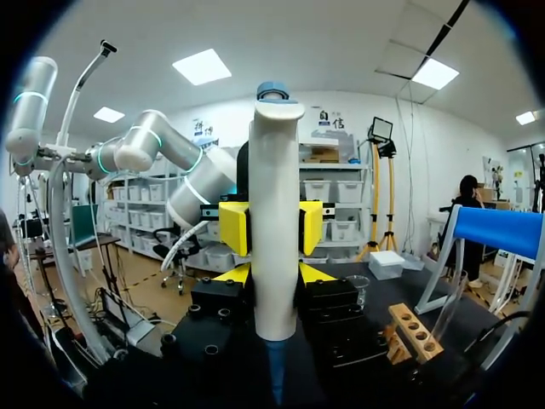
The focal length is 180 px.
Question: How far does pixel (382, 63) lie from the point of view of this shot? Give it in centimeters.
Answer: 142.2 cm.

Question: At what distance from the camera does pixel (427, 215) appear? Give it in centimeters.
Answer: 204.9 cm.

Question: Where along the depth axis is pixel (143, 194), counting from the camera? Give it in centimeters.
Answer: 230.5 cm.

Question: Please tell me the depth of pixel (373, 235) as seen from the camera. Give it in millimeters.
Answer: 1646 mm.

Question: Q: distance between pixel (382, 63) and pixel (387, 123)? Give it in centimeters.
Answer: 87.5 cm.

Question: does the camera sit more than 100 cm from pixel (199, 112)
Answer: Yes.

